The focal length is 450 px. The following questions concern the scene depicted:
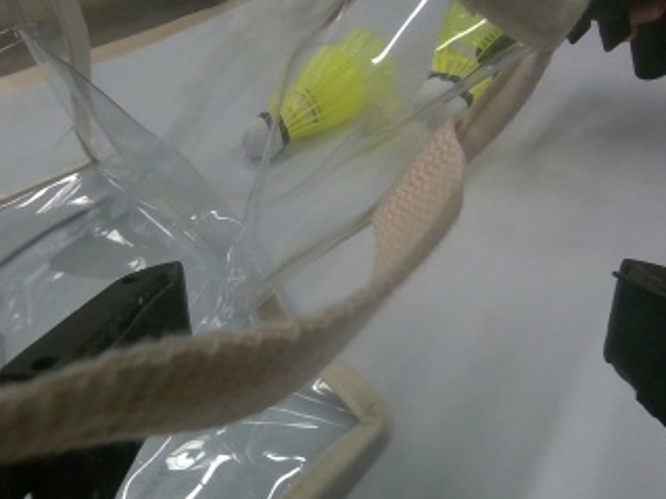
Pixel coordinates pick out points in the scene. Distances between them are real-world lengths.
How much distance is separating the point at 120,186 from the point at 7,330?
10.5 cm

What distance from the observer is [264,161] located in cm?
28.3

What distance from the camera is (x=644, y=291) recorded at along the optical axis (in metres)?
0.077

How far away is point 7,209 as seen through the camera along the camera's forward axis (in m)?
0.258

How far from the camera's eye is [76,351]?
6.2cm

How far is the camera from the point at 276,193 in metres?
0.273

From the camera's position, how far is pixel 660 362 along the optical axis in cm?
7.5

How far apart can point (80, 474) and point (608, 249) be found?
250mm

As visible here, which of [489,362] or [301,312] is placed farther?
[301,312]

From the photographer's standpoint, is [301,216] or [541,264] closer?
[541,264]

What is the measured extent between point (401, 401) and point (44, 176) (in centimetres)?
25.9

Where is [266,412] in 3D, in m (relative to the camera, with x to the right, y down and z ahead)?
(-0.024, 0.059, 0.164)

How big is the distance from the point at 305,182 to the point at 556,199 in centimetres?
15.1

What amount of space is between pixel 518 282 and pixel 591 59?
331mm

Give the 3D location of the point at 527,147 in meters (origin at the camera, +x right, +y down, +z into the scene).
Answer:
(0.135, -0.071, 0.308)

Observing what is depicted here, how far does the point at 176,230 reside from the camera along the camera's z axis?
0.246m

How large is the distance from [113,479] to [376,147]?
0.877 ft

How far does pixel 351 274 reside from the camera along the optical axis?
22.2cm

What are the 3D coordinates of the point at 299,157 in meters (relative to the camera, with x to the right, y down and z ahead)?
(-0.022, -0.061, 0.301)

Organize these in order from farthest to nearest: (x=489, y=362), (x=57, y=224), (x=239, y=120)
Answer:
(x=239, y=120), (x=57, y=224), (x=489, y=362)

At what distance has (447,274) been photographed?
0.221 m

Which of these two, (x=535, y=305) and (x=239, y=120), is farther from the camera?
(x=239, y=120)

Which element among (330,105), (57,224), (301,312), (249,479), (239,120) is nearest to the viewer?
(249,479)
